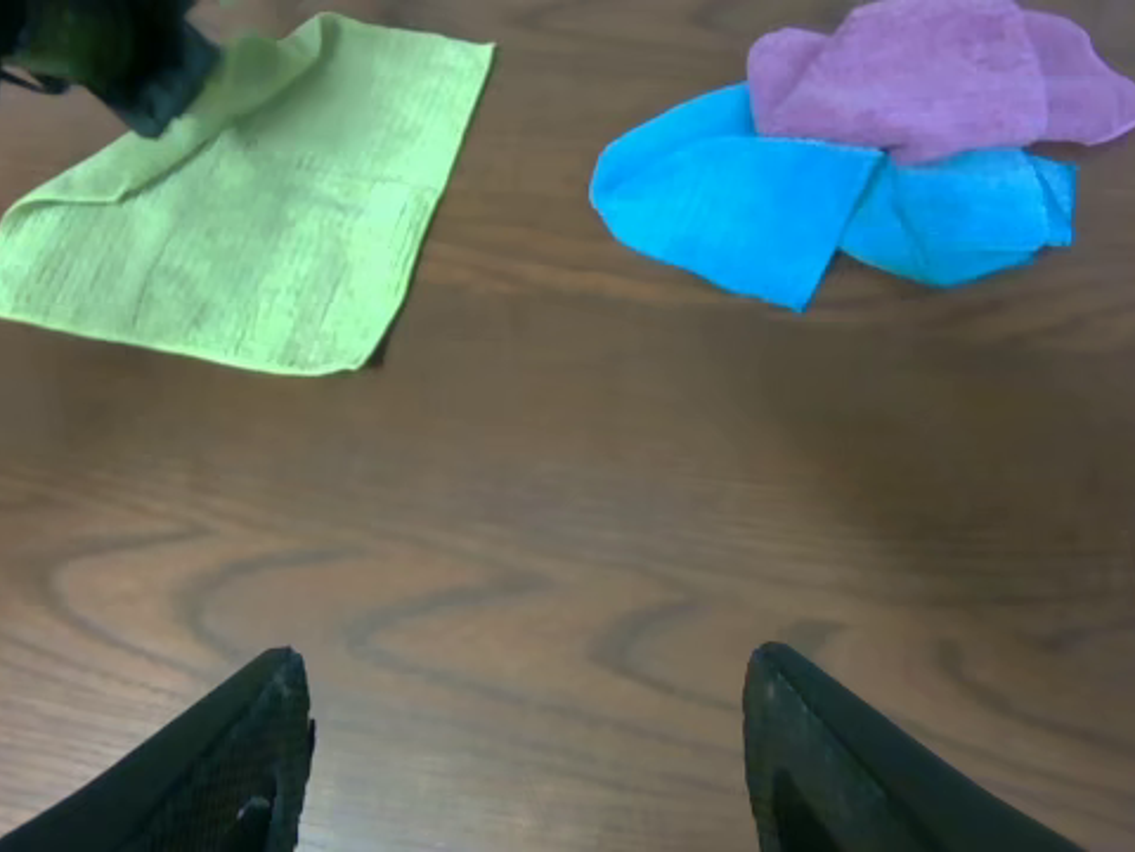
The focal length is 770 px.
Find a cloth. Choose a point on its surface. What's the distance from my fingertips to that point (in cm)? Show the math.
Where the fingertips would meet: pixel (513, 704), depth ≈ 9.5 cm
Cloth: pixel (939, 79), depth ≈ 48.4 cm
Forward = object depth - fingertip depth = 48.4 - 9.5 = 38.9 cm
Right of the fingertips ≈ 27.0 cm
Down from the fingertips ≈ -25.3 cm
Total distance = sqrt(forward^2 + right^2 + down^2) = sqrt(38.9^2 + 27.0^2 + (-25.3)^2) = 53.7 cm
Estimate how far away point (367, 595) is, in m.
0.423
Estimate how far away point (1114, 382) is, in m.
0.440
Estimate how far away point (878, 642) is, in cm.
39.5
